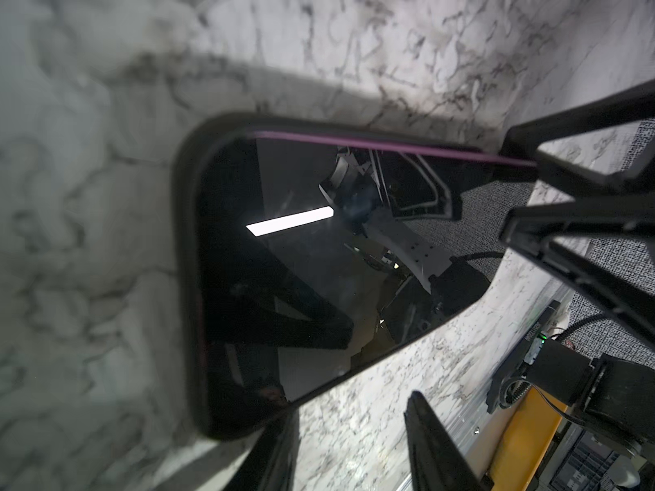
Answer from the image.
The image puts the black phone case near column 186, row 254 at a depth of 6 cm.
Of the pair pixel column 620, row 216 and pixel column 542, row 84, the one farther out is pixel column 542, row 84.
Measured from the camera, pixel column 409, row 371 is 15 cm away.
